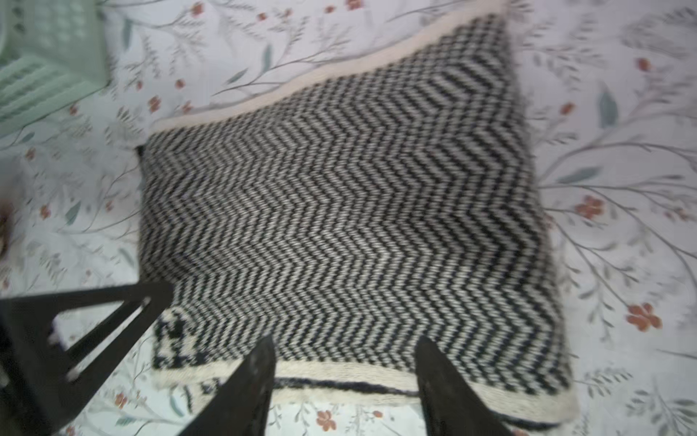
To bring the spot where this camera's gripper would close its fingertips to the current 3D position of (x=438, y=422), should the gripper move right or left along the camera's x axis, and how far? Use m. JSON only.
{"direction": "right", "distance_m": 0.029}

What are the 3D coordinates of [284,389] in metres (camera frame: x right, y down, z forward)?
(-0.056, 0.150, 0.223)

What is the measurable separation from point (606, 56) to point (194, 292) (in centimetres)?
37.4

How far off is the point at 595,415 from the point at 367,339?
166 mm

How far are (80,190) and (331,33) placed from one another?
1.129 feet

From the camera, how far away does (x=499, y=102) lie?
0.167 meters

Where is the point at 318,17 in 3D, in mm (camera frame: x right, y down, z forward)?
(-25, -170, 226)

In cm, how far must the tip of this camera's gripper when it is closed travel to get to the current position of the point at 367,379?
12.6

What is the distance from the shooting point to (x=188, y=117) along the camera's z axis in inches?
9.74

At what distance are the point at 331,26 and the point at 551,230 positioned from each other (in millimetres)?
242

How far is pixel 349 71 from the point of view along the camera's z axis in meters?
0.204

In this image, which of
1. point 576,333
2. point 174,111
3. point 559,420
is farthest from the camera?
point 174,111

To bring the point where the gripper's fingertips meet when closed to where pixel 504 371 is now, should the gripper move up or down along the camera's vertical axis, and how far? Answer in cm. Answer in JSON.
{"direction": "down", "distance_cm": 4.6}

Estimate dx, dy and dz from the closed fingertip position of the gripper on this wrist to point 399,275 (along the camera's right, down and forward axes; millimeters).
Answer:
(39, -8, 87)

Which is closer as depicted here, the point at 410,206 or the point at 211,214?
the point at 410,206

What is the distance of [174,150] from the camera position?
24.1 cm

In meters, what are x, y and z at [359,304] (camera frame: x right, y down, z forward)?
(0.011, 0.066, 0.191)

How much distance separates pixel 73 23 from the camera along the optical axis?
260 millimetres

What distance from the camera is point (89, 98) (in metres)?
0.295

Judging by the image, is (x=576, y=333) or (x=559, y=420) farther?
(x=576, y=333)

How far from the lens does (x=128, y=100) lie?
28.0cm

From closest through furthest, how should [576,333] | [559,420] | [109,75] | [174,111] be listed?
[559,420] → [576,333] → [174,111] → [109,75]

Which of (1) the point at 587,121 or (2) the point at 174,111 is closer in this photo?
(1) the point at 587,121

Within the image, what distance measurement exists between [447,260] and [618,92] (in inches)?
6.45

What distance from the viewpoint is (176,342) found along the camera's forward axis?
0.234 m

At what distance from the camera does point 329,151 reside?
197 millimetres

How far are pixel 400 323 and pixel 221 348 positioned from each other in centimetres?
16.3
